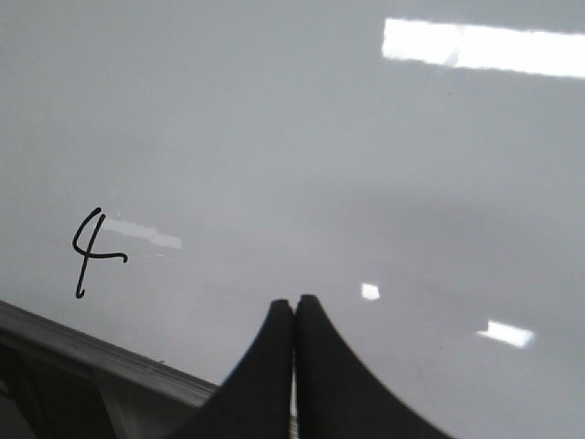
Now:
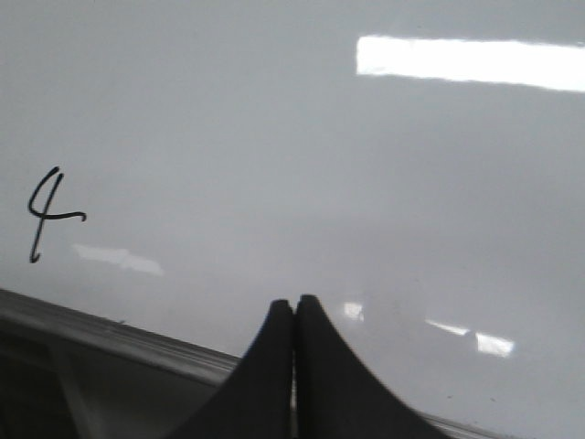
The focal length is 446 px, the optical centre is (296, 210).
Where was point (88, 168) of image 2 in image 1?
[128, 211]
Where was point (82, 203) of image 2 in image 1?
[123, 244]
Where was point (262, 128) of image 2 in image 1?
[296, 183]
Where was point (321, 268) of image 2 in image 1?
[350, 326]
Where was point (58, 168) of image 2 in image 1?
[99, 209]
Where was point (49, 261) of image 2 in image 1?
[94, 297]
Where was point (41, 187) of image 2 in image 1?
[84, 226]
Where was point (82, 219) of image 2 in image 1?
[124, 260]
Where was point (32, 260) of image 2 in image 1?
[78, 295]
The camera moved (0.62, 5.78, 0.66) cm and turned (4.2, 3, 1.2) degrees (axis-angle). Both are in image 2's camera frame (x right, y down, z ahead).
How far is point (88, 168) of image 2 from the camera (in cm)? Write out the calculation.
In image 1: (128, 211)
Lens distortion: small
Without the rotation = (128, 211) rotated by (-4.2, -3, -1.2) degrees = (101, 248)
Shift in y = 248 - 168 = 80 px
Pixels from centre = 248 - 210 = 38 px
Depth = (focal length * move down - pixels from centre * move ahead) / shift = (446 * 5.78 - 38 * 0.66) / 80 = (2577.88 - 25.08) / 80 = 2552.8 / 80 = 31.9 cm
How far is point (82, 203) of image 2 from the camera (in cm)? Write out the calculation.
In image 1: (123, 244)
Lens distortion: small
Without the rotation = (123, 244) rotated by (-4.2, -3, -1.2) degrees = (95, 282)
Shift in y = 282 - 203 = 79 px
Pixels from centre = 282 - 210 = 72 px
Depth = (focal length * move down - pixels from centre * move ahead) / shift = (446 * 5.78 - 72 * 0.66) / 79 = (2577.88 - 47.52) / 79 = 2530.36 / 79 = 32.0 cm
